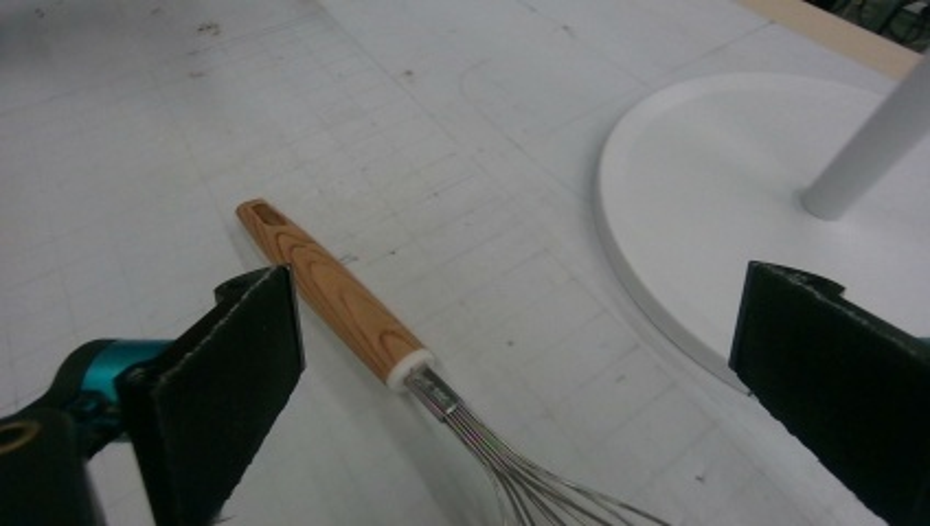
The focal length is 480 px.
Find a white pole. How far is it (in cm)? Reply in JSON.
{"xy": [896, 126], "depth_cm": 17.8}
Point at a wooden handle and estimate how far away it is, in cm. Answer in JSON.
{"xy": [382, 342], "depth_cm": 16.8}
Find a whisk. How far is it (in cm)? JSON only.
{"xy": [540, 498], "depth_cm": 15.9}
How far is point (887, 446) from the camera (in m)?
0.064
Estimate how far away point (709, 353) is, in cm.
18.1
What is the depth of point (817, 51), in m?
0.314
